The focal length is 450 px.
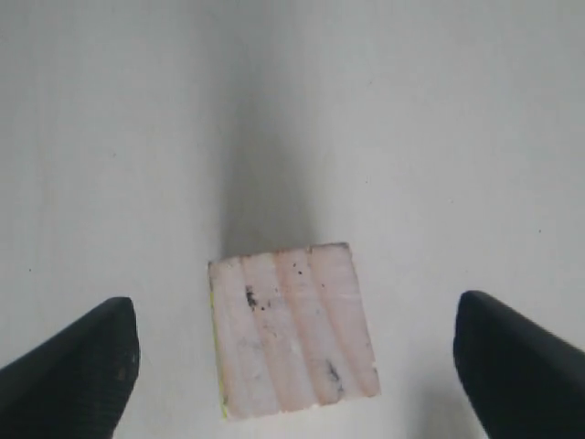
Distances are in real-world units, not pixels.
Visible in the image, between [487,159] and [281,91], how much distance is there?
18.0cm

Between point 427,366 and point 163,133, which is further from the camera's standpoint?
point 163,133

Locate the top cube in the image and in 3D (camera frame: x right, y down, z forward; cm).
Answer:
(293,328), at (0.1, 4.1, 14.5)

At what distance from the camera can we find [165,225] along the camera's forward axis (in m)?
0.349

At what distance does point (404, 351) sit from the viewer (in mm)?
329

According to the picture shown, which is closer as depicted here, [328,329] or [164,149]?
[328,329]

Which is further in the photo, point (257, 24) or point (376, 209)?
point (257, 24)

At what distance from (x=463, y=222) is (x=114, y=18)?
34.4 cm

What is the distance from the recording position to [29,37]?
39.2 cm

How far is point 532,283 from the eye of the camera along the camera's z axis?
34.6 centimetres

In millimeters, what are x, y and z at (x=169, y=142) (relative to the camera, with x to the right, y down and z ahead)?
(-99, -49, 369)

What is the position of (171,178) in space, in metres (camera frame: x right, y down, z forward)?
(-0.095, -0.019, 0.360)

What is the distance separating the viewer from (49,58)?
387 millimetres

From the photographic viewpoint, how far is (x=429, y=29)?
407mm

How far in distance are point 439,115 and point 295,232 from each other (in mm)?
159

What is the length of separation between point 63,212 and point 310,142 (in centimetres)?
20.1

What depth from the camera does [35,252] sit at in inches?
13.38

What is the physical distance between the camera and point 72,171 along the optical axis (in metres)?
0.359
